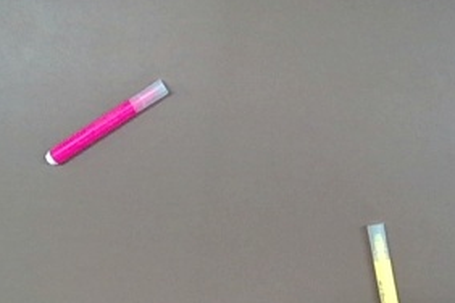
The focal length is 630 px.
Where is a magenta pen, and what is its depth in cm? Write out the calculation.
Location: (105, 126)
Opposite edges: (48, 162), (165, 86)
Apparent span = sqrt((165 - 48)^2 + (162 - 86)^2) = 140 px
True span: about 13.5 cm
Depth = focal length * true span / apparent span = 630 * 13.5 / 140 = 60.8 cm
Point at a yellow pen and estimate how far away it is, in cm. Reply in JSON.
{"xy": [388, 292], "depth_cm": 60.5}
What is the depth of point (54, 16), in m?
0.598
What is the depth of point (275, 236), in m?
0.610
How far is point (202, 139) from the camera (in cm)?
60.3
